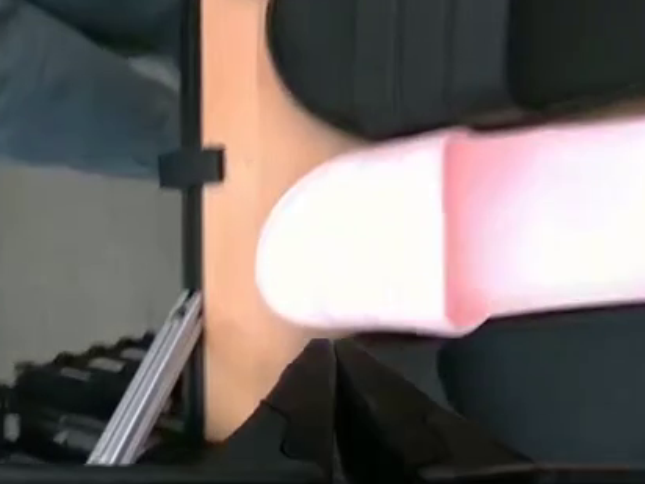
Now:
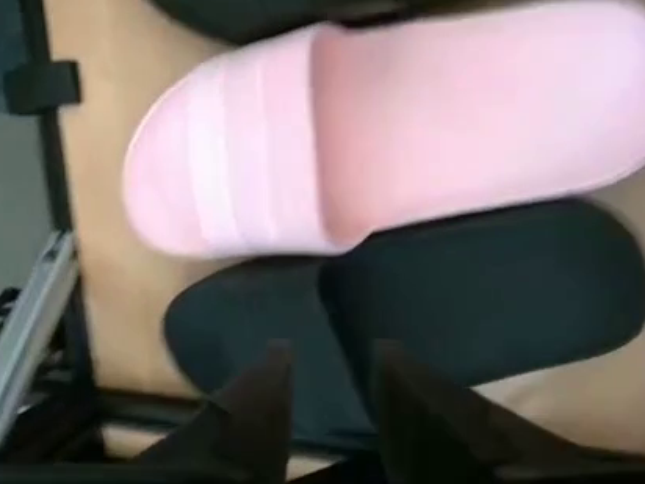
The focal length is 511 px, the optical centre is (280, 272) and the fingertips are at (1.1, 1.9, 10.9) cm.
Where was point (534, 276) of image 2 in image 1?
out of view
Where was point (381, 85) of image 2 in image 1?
[507, 183]
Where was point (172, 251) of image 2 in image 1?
[293, 319]
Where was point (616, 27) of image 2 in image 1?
out of view
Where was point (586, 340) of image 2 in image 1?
out of view
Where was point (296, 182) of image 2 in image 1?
[422, 266]
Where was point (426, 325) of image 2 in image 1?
[544, 414]
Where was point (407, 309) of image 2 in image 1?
[525, 396]
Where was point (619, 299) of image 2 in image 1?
out of view
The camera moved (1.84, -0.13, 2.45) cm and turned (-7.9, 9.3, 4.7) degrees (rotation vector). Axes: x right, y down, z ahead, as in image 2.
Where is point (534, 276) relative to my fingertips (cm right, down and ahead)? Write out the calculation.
Match in image 1: out of view, so can't triangulate
Depth by eye ~ 22.3 cm
Right of the camera = (x - centre x) * depth / focal length = (534 - 280) * 22.3 / 511 = 11.1 cm
Down from the camera = (y - centre y) * depth / focal length = (276 - 272) * 22.3 / 511 = 0.2 cm
From the fingertips = (right, down, depth) - fingertips = (11.1, 0.2, 22.3) - (1.1, 1.9, 10.9) = (10.0, -1.7, 11.4) cm
Would the fingertips close on that exact spot? no
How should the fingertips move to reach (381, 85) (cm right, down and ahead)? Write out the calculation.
Match in image 1: (507, 183)
Lens distortion: small
Corrected for the turn = (507, 183) rotated by (7.9, -9.3, -4.7) degrees = (409, 100)
Disparity in x = 409 - 381 = 28 px
Pixels from centre = 409 - 280 = 129 px
Depth = (focal length * move right - pixels from centre * move ahead) / disparity = (511 * 1.84 - 129 * 2.45) / 28 = (940.24 - 316.05) / 28 = 624.19 / 28 = 22.3 cm
Right of the camera = (x - centre x) * depth / focal length = (381 - 280) * 22.3 / 511 = 4.4 cm
Down from the camera = (y - centre y) * depth / focal length = (85 - 272) * 22.3 / 511 = -8.2 cm
From the fingertips = (right, down, depth) - fingertips = (4.4, -8.2, 22.3) - (1.1, 1.9, 10.9) = (3.3, -10.1, 11.4) cm
Would the fingertips close on that exact spot? no
